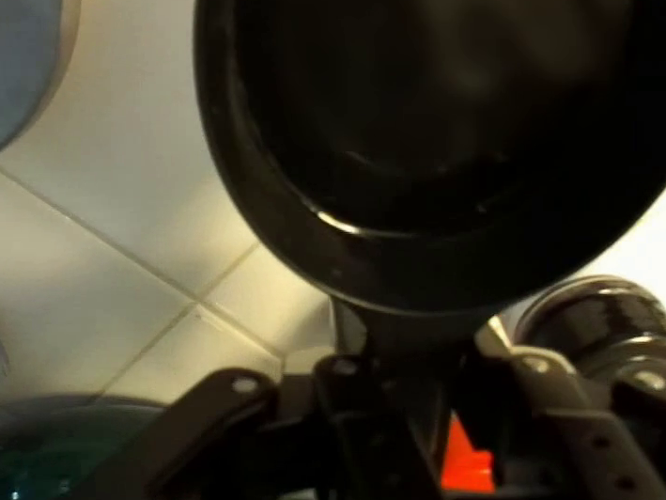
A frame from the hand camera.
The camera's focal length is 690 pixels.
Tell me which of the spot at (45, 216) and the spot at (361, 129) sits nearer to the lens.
The spot at (361, 129).
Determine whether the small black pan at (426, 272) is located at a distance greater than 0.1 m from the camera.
Yep.
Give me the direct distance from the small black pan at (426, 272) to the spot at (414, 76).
Approx. 0.042 m.
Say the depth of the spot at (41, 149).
Approx. 0.250 m.
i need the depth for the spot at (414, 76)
Approx. 0.148 m.
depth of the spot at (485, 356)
Approx. 0.139 m.
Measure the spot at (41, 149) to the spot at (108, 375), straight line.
Approx. 0.117 m.
